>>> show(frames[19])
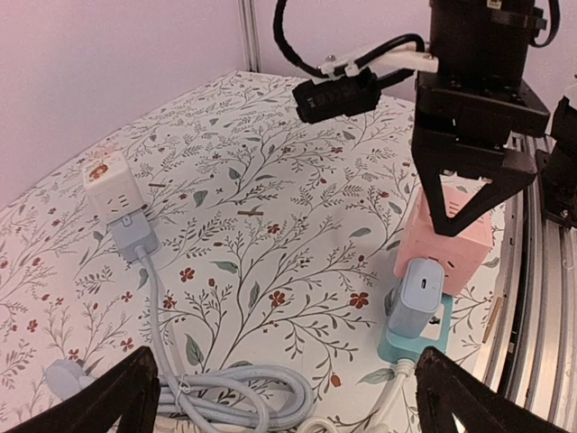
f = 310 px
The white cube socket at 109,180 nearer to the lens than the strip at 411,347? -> nope
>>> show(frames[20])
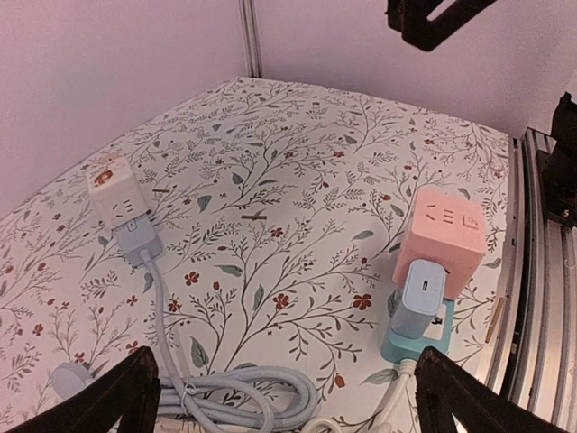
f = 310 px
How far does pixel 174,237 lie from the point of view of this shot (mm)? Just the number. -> 346
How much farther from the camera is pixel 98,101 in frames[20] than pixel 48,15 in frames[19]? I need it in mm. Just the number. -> 163
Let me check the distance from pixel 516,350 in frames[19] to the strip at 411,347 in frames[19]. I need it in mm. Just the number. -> 129
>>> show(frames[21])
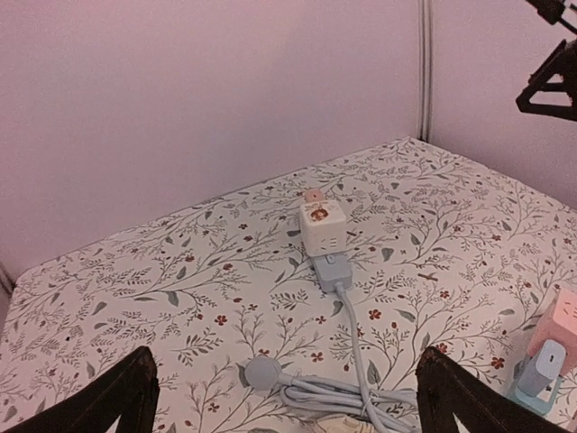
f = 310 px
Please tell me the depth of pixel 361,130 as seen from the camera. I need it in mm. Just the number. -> 786
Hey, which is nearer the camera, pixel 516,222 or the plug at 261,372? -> plug at 261,372
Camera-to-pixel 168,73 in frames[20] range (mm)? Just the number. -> 629
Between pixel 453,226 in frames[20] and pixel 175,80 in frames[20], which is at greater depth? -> pixel 175,80 in frames[20]
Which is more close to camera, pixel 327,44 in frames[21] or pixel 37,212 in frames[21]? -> pixel 37,212 in frames[21]
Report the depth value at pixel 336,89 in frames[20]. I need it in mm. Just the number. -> 669
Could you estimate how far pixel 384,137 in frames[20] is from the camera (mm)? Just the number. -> 482
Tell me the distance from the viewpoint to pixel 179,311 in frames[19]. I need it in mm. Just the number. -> 264
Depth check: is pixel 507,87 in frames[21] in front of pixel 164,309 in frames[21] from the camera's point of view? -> nope
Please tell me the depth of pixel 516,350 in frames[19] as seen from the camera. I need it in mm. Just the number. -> 212
